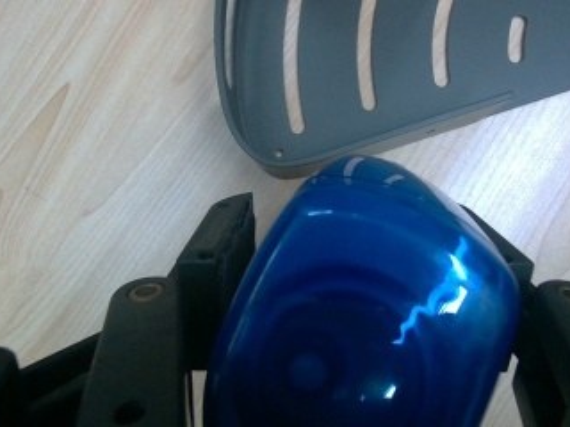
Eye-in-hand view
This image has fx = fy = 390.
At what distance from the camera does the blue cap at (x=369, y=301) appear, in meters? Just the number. 0.062
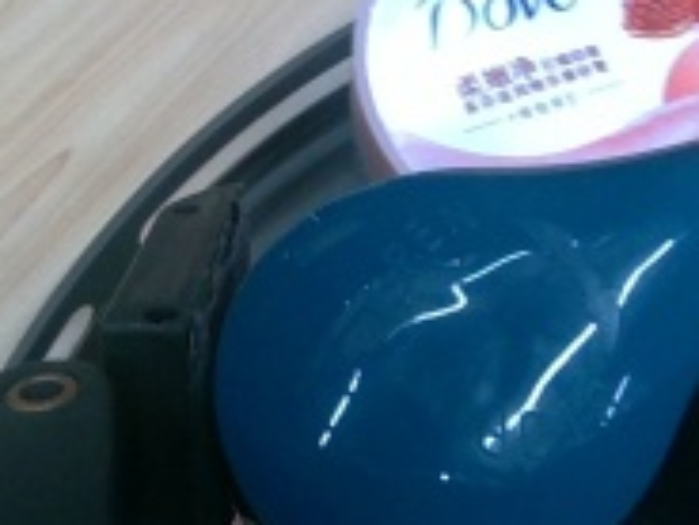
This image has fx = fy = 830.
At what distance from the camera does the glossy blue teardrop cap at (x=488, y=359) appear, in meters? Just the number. 0.074
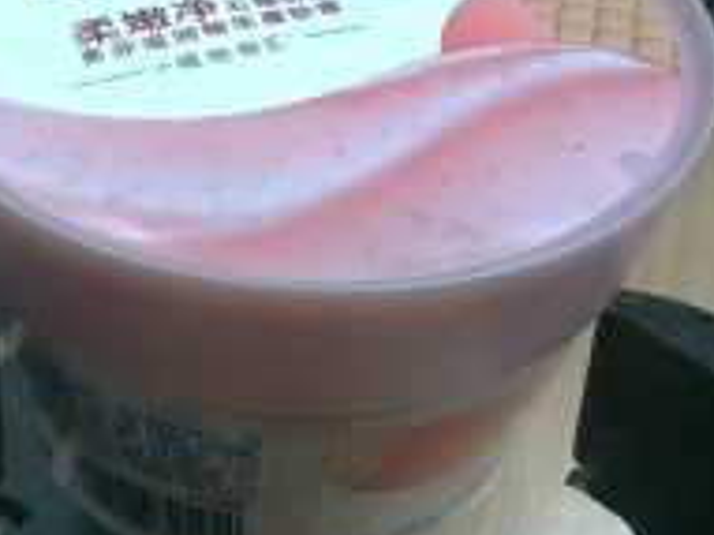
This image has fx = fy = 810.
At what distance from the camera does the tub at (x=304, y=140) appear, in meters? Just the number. 0.076
